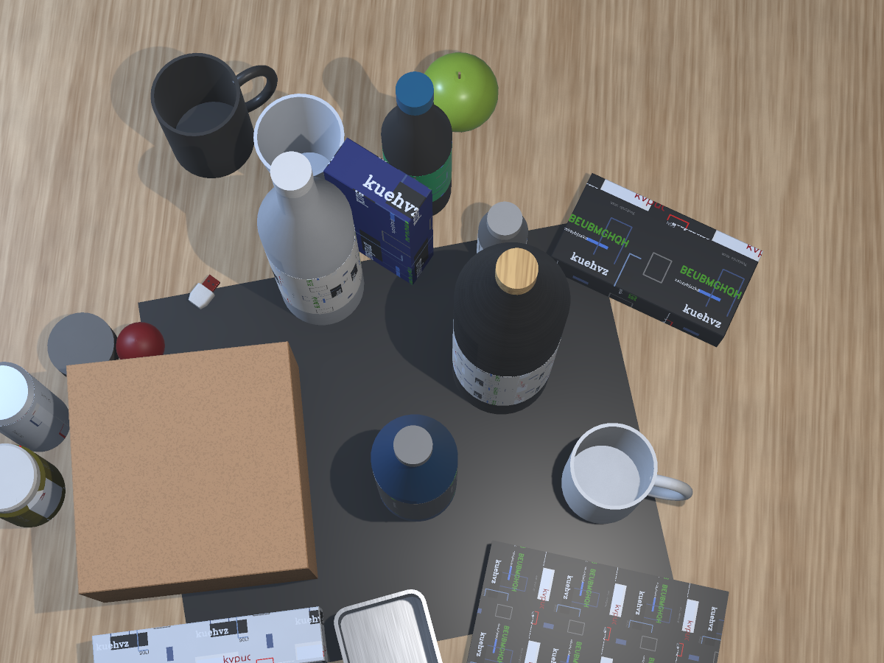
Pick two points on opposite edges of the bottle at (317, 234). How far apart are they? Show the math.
Actual span: about 7.3 cm
Endpoints: (265, 252), (353, 223)
Apparent span = sqrt((353 - 265)^2 + (252 - 223)^2) = 93 px
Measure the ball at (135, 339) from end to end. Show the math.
Actual span: about 4.0 cm
Endpoints: (117, 342), (163, 337)
Apparent span = sqrt((163 - 117)^2 + (342 - 337)^2) = 46 px
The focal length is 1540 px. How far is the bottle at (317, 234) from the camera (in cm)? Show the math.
Distance from the camera = focal length * actual span / apparent span = 1540 * 7.3 / 93 = 120.9 cm
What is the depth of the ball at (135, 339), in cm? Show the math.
Distance from the camera = focal length * actual span / apparent span = 1540 * 4.0 / 46 = 133.9 cm
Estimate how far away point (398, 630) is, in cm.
132.3
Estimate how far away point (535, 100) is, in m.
1.45
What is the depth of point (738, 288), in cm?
136.0
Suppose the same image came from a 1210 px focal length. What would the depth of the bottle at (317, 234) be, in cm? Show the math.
Distance from the camera = focal length * actual span / apparent span = 1210 * 7.3 / 93 = 95.0 cm
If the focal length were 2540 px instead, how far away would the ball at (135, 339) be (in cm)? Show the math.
Distance from the camera = focal length * actual span / apparent span = 2540 * 4.0 / 46 = 220.9 cm
